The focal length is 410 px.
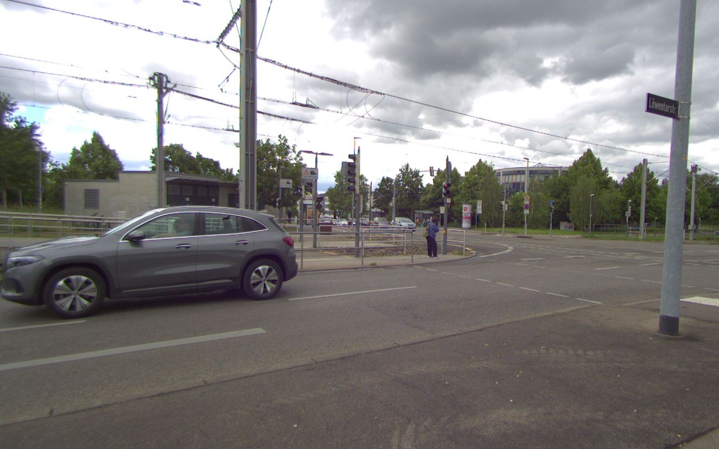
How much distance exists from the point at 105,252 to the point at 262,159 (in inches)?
1005

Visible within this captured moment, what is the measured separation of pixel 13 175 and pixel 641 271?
3235cm

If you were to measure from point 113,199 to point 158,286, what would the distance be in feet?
84.9

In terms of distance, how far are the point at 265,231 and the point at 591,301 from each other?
18.7ft

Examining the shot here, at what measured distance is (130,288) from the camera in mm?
6409

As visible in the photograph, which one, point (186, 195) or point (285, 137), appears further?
point (285, 137)

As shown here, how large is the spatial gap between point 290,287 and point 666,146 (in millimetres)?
6430

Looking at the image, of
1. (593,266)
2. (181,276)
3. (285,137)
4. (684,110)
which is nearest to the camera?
(684,110)

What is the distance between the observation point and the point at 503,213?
69.3m

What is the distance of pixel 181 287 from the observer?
6.66 metres

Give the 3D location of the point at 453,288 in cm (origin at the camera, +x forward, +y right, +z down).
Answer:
(848, 197, 128)

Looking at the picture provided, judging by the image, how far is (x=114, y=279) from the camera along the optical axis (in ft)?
20.5

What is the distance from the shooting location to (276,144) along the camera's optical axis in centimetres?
3249

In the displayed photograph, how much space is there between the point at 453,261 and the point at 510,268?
7.36 ft

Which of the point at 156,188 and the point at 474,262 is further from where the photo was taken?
the point at 156,188

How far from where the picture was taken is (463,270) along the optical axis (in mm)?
11224

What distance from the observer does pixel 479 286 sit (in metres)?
8.56

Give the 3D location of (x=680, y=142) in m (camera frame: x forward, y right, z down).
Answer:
(4.76, 3.87, -0.95)

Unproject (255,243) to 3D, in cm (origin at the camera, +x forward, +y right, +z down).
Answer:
(738, -185, 32)

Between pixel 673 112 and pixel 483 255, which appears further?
pixel 483 255

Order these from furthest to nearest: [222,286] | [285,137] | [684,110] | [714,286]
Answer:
[285,137] > [714,286] > [222,286] > [684,110]

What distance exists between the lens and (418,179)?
74.5 metres

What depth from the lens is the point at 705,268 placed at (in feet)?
40.2
